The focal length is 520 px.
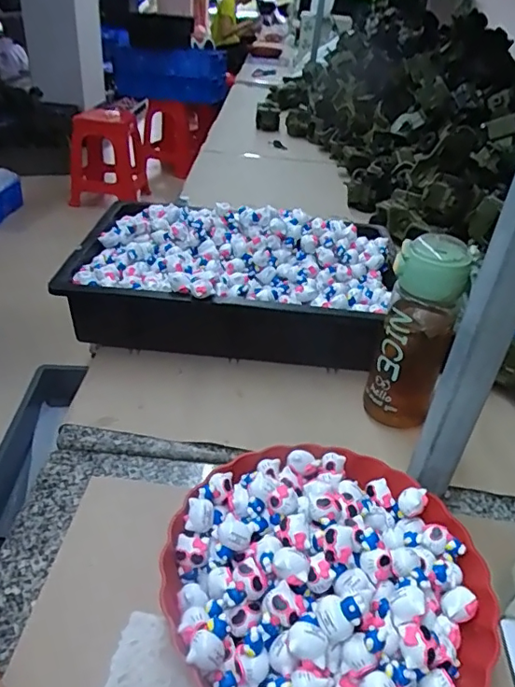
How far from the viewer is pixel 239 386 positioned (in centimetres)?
65.3

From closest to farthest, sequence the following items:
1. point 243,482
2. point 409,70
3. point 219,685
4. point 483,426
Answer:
point 219,685 < point 243,482 < point 483,426 < point 409,70

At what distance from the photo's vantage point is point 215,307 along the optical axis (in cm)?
63.2

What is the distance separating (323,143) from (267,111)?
0.44m

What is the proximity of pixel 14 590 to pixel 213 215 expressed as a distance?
1.852ft

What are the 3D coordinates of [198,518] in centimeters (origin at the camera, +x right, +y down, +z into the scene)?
(-4.8, 14.3, 42.5)

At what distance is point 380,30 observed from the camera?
6.511 ft

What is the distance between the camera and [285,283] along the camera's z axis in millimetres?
731

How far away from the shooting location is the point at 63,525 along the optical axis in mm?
465

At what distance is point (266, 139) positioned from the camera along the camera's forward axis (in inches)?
78.50

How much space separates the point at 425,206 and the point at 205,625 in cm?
88.1

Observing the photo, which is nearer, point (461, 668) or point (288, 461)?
point (461, 668)

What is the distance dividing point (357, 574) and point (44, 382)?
5.085 ft

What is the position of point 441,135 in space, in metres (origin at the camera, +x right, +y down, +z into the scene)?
(0.411, -0.463, 1.166)

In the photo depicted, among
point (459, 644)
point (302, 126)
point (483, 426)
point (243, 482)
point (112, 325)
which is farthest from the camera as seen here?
point (302, 126)

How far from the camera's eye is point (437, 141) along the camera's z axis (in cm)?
120.4

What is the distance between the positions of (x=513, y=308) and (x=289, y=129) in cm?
186.3

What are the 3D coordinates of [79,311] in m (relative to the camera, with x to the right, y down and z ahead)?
(-0.219, -0.040, 0.644)

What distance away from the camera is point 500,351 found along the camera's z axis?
1.307 ft

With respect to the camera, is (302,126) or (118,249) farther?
(302,126)

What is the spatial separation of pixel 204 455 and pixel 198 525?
0.431 ft

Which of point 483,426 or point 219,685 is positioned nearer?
point 219,685

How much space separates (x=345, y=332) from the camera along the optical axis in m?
0.64
